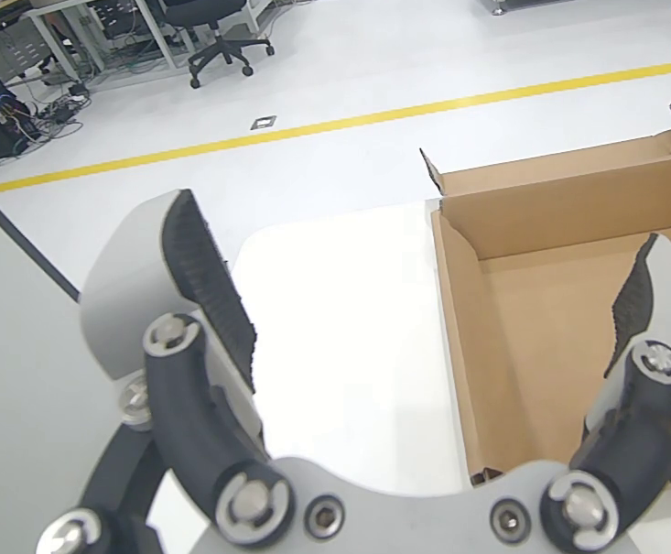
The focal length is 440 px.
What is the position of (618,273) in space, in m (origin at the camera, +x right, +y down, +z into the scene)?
(0.235, 0.000, 0.334)

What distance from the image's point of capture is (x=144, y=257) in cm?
9.8

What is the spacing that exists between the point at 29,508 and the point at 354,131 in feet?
5.923

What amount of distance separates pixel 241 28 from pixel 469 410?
3731mm

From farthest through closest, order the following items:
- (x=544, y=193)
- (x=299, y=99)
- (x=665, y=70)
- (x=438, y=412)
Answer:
(x=299, y=99) > (x=665, y=70) > (x=544, y=193) > (x=438, y=412)

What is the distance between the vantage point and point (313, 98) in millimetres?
2377

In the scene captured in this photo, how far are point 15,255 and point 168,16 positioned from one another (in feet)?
9.005

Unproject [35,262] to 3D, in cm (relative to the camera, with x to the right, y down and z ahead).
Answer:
(-35.5, -1.9, 57.7)

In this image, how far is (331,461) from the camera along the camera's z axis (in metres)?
0.322

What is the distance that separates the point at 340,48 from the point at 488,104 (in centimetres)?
136.3

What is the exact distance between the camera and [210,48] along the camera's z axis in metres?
3.012

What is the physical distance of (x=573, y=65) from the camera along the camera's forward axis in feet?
6.185

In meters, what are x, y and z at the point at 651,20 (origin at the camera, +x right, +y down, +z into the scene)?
(1.739, -1.413, 1.978)

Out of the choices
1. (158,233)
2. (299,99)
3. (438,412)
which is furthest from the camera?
(299,99)

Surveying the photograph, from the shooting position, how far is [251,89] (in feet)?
8.814

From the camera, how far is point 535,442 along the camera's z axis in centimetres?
27.5

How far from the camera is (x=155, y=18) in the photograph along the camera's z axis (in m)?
3.164

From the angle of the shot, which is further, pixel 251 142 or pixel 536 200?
pixel 251 142

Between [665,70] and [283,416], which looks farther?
[665,70]

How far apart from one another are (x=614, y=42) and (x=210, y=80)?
2529 mm

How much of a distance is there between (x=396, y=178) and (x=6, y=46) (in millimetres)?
3254

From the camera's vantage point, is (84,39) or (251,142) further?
(84,39)

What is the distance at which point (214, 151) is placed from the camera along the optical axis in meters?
2.238
